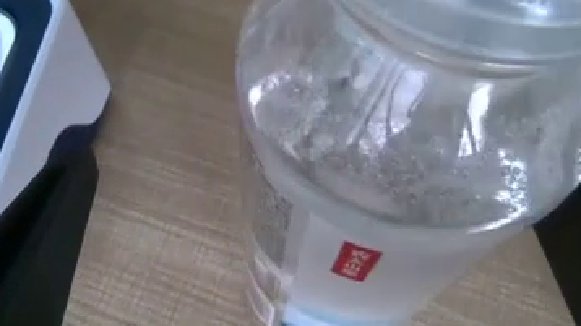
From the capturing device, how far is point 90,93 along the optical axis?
0.235 meters

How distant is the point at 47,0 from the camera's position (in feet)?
0.653

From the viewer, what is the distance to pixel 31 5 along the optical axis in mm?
198

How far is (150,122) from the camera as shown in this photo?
255 mm

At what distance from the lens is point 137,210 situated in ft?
0.774

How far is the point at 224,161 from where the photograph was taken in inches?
9.80

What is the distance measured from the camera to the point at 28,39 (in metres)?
0.195

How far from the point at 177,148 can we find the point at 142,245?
0.050 metres

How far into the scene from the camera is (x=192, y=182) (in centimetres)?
24.3

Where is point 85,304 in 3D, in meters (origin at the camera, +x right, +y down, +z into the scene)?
(-0.088, 0.060, 0.216)

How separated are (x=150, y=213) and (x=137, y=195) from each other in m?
0.011

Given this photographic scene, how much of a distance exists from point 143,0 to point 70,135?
10.3cm

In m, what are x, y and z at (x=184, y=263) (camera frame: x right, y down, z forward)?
(-0.048, 0.044, 0.227)

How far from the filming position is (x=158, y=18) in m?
0.283

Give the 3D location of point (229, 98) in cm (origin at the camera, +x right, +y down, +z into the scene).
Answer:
(-3.2, -3.3, 26.4)

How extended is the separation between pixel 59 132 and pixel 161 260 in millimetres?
70

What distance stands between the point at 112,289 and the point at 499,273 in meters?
0.169
